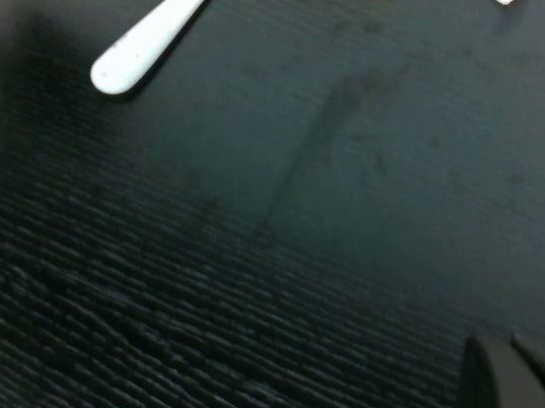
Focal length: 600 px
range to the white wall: Not in this picture
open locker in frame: No
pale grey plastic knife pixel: (157, 33)
